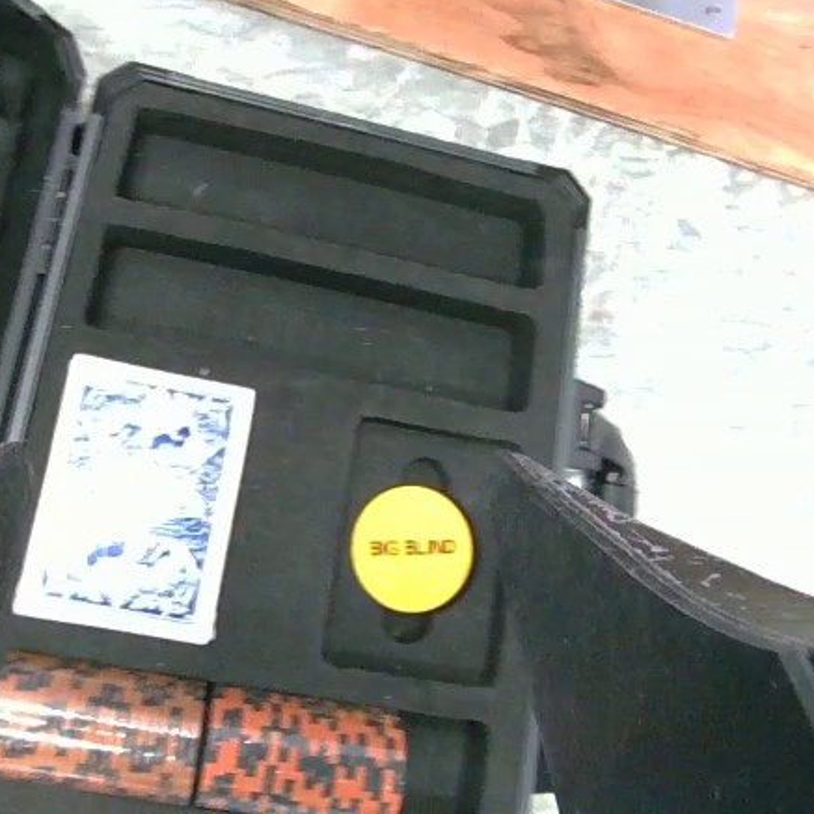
> Distance between the blue-backed card deck at pixel (x=129, y=544) and the yellow disc at pixel (x=414, y=552) please
A: 21.8 centimetres
B: 11.0 centimetres
B
> Measure the width of the yellow disc from the image.
A: 2.9 centimetres
B: 8.4 centimetres
C: 4.9 centimetres
D: 14.3 centimetres
C
> Can the hand, opened 9.6 centimetres, get around the blue-backed card deck at pixel (x=129, y=544)?
A: No
B: Yes
B
> Please tell me the depth of the yellow disc as seen from the camera.
A: 51.9 centimetres
B: 144.6 centimetres
C: 86.6 centimetres
D: 31.1 centimetres
D
> Find the depth of the blue-backed card deck at pixel (x=129, y=544).
A: 42.0 centimetres
B: 18.0 centimetres
C: 64.0 centimetres
D: 27.5 centimetres
D
